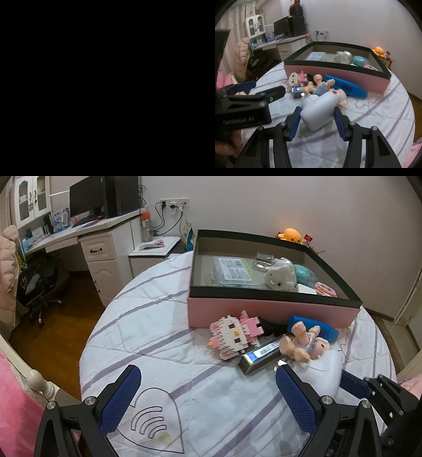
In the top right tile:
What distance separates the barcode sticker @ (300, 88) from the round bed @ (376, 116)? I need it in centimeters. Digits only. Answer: 16.7
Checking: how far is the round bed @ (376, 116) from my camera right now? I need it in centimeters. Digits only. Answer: 11.8
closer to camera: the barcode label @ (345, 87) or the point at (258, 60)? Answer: barcode label @ (345, 87)
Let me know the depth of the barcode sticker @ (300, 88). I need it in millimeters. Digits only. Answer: 163
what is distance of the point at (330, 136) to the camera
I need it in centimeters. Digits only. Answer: 10.8
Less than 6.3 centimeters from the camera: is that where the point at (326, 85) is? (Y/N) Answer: N
